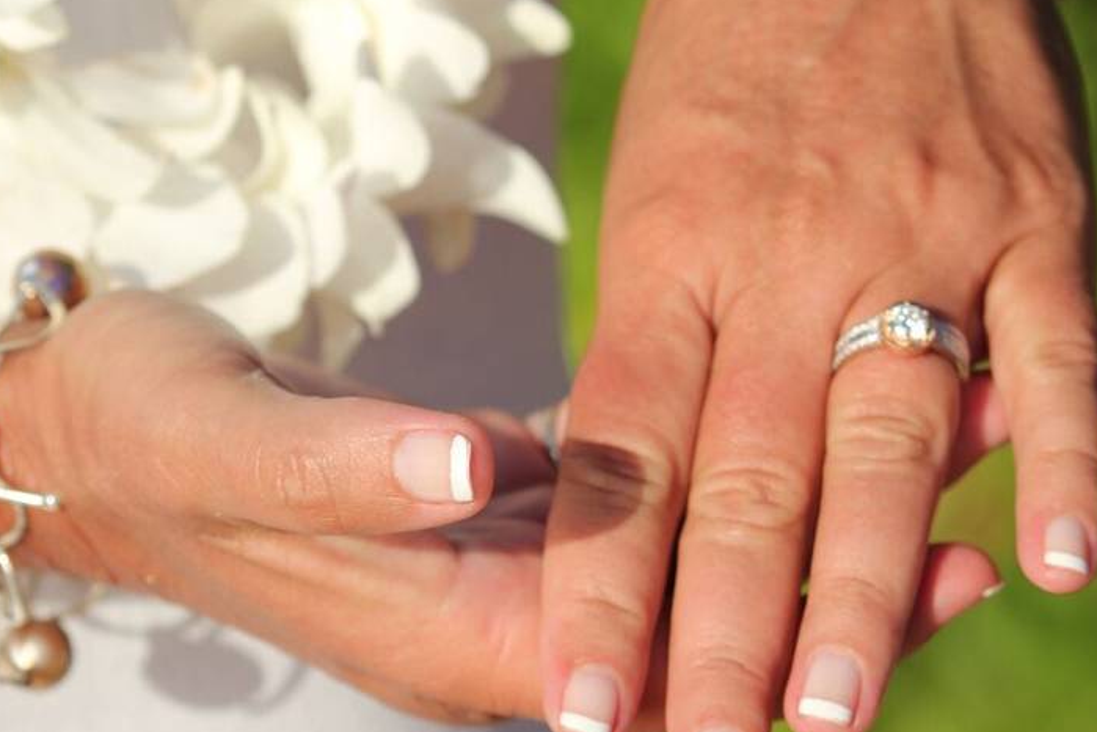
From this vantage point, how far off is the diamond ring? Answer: 18.9 inches, roughly.
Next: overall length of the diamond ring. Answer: 0.8 inches, roughly.
